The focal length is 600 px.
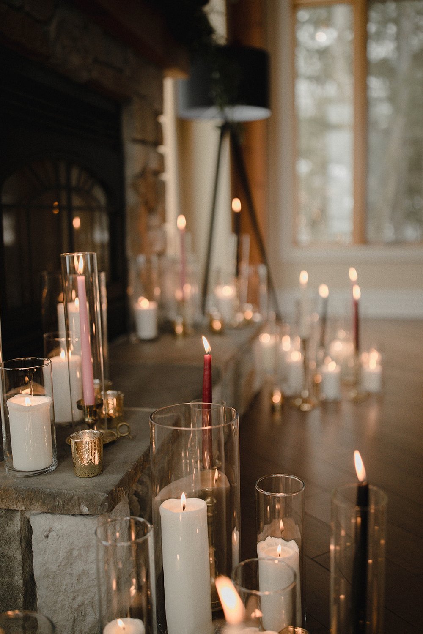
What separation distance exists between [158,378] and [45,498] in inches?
34.4

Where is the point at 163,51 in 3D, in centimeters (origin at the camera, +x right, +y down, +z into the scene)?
(-20, -108, 244)

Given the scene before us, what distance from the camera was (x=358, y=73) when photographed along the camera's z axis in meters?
4.84

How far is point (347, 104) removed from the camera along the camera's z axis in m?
4.94

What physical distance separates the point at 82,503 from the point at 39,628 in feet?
0.79

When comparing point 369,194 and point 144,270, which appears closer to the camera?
point 144,270

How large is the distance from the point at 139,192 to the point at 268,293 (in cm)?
207

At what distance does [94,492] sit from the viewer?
103 centimetres

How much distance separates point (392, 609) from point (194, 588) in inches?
16.2

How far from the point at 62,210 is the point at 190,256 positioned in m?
0.86

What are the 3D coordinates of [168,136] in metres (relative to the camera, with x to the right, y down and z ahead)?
(-0.32, -1.34, 4.45)

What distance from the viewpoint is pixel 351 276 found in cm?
250

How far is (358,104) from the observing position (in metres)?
4.88

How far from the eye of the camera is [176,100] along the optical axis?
14.6 feet

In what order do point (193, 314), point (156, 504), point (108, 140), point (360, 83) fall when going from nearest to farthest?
point (156, 504)
point (108, 140)
point (193, 314)
point (360, 83)

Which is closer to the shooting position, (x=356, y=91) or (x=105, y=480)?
(x=105, y=480)

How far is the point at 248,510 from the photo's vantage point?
4.88ft

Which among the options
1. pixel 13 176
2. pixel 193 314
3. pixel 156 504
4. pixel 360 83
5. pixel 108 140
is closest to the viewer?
pixel 156 504

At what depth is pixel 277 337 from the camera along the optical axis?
278 cm

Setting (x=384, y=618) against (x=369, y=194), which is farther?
(x=369, y=194)

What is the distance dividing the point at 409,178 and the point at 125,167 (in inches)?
123

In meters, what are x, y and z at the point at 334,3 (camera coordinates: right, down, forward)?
(0.99, -2.53, 4.83)

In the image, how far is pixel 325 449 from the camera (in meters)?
1.92
